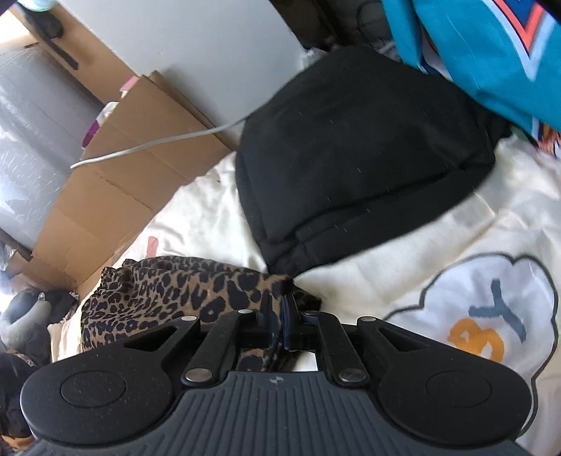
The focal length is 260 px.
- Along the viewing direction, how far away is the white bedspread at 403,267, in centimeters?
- I'd say 16.9 cm.
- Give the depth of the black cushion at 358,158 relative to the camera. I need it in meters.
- Maybe 0.202 m.
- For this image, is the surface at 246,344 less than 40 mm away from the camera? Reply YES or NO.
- NO
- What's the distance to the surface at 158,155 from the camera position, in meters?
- I'd say 0.417 m.
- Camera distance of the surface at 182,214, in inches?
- About 15.1 in.
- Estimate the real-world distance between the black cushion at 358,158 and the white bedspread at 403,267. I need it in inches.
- Roughly 3.8 in.
